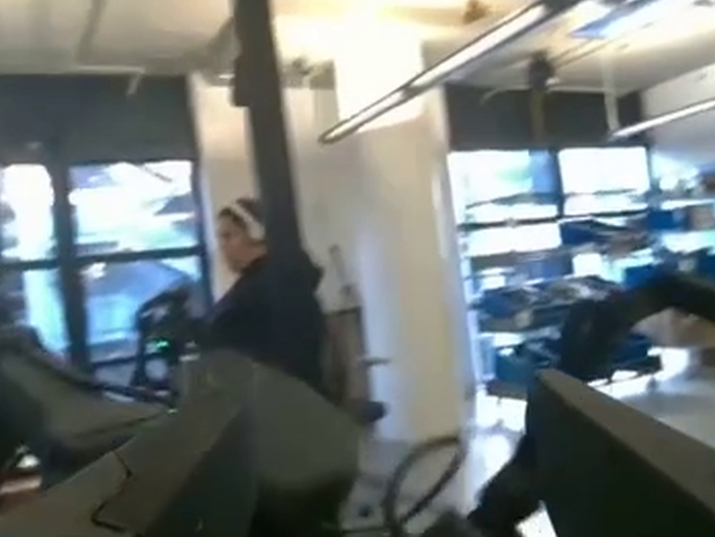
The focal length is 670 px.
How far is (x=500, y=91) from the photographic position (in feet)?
17.362

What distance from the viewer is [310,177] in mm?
4792

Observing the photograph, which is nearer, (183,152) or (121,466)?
(121,466)

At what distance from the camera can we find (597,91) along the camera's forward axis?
216.37 inches

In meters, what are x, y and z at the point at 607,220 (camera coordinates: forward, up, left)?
(5.187, 0.372, -1.940)

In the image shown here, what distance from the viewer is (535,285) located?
4.900 m

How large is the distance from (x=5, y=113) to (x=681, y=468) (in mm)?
4742

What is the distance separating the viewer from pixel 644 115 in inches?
212.98

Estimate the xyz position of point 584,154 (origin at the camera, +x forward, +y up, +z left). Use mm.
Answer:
(5314, 902, -1805)

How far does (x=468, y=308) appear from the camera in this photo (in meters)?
4.725

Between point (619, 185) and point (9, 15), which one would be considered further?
point (619, 185)

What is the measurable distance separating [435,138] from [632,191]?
1.834 metres

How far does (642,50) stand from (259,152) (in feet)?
16.146

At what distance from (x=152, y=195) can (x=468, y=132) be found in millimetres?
2405

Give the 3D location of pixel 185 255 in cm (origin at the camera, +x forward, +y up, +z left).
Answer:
(447.5, 8.9, 116.4)

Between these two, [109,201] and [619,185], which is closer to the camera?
[109,201]

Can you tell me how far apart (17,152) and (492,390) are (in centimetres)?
348.4

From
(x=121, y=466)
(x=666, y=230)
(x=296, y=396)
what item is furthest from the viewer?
(x=666, y=230)

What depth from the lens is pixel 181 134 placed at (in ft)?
15.068

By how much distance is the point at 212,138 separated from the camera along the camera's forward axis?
4.577 m

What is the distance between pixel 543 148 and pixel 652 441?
549.2 centimetres

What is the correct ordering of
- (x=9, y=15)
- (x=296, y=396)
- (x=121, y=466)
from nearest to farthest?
(x=121, y=466) → (x=296, y=396) → (x=9, y=15)

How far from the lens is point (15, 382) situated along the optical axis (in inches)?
14.76
